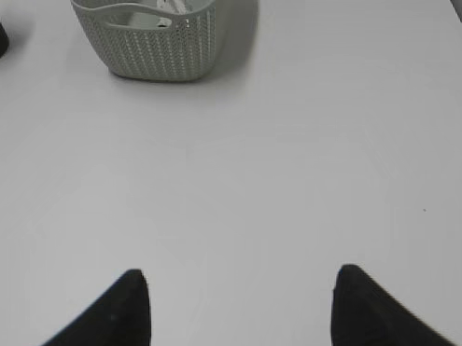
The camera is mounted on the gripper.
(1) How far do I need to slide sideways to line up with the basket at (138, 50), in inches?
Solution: left 3.8
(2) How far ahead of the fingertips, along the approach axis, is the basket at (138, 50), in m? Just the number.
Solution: 0.382
